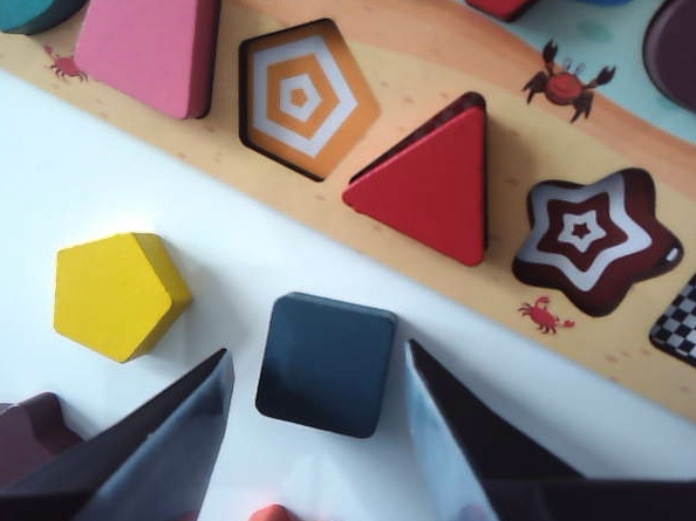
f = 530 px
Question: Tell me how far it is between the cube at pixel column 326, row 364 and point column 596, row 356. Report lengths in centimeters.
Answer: roughly 6.7 cm

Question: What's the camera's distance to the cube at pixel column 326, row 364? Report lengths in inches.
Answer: Roughly 5.3 in.

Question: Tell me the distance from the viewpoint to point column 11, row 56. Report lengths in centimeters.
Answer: 14.6 cm, roughly.

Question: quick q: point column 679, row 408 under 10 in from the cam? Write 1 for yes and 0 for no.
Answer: 1

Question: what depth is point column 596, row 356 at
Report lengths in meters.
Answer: 0.133 m from the camera.

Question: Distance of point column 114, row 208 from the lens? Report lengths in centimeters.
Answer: 15.1 cm from the camera.

